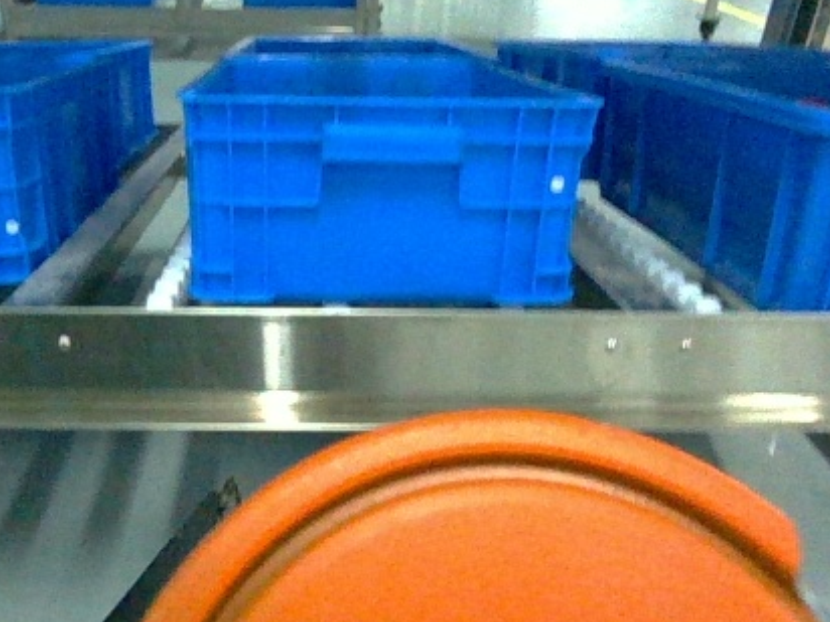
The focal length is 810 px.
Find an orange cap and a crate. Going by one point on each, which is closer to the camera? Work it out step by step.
Orange cap: at (480, 600), depth ≈ 7.9 cm
Crate: at (371, 178), depth ≈ 61.5 cm
Depths: 7.9 < 61.5
Closer to the camera: orange cap
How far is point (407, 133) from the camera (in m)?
0.590
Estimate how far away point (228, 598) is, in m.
0.081
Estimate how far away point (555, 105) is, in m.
0.591
